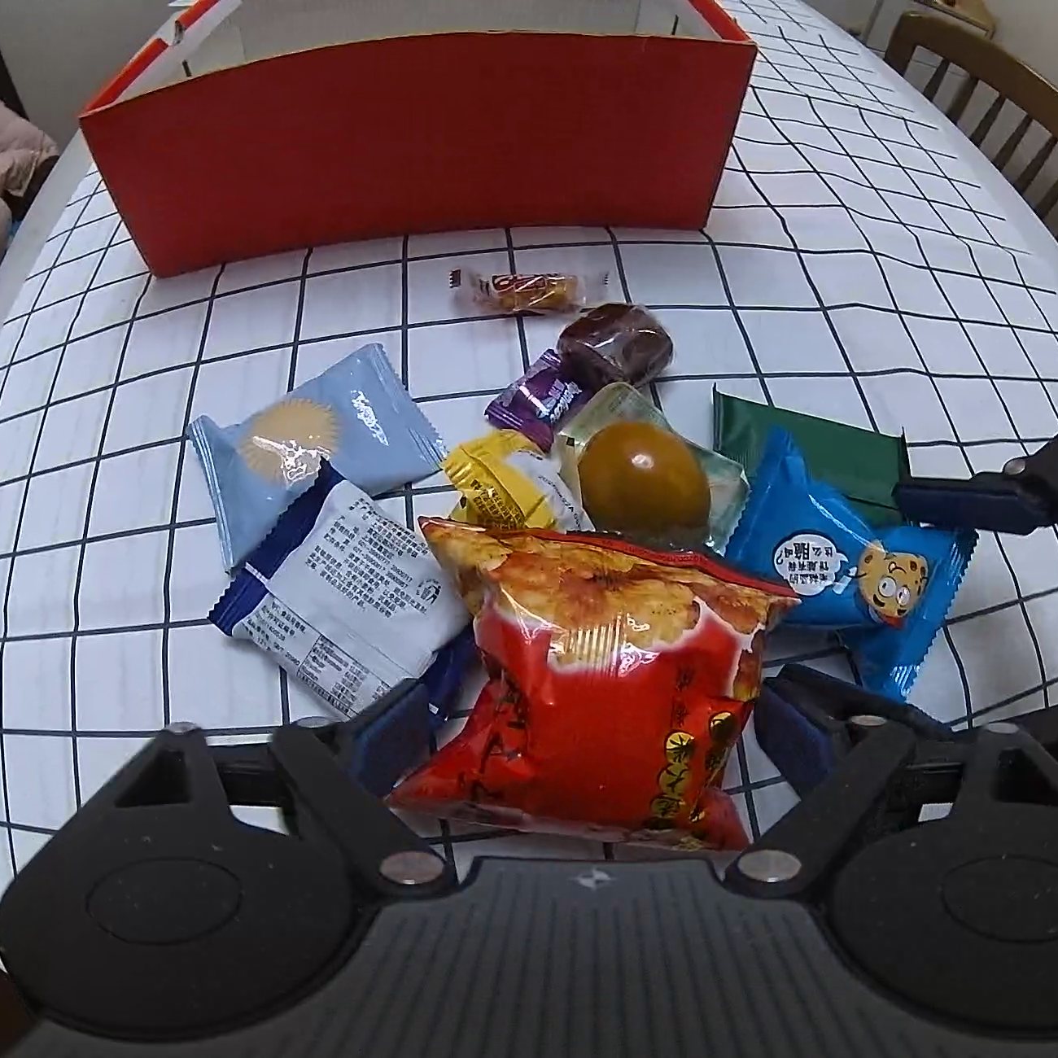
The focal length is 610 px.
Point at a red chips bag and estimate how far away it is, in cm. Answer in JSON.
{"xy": [622, 655], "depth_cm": 12.3}
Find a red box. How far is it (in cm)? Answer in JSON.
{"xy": [225, 152], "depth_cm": 17.9}
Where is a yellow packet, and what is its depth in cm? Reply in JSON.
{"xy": [505, 479], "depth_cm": 16.6}
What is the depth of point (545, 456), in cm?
19.7
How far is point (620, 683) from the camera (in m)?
0.122
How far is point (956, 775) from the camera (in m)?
0.081
